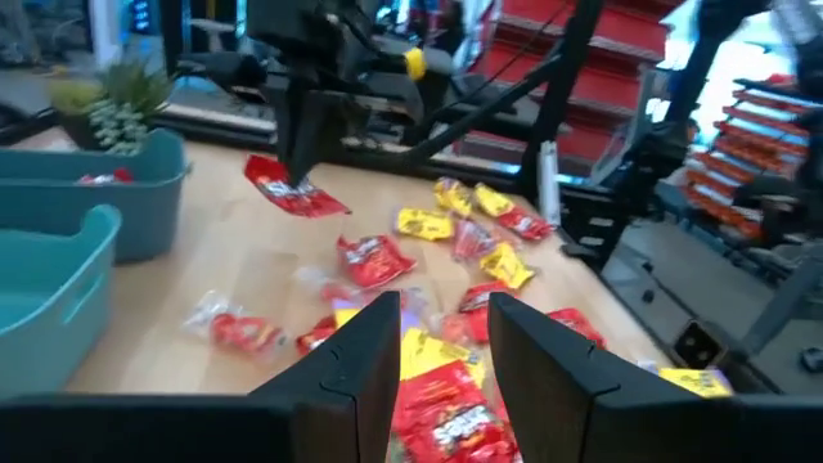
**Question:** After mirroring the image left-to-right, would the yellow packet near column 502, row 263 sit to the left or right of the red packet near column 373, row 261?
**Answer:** Left.

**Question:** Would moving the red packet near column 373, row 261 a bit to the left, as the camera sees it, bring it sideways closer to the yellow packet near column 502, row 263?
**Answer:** No.

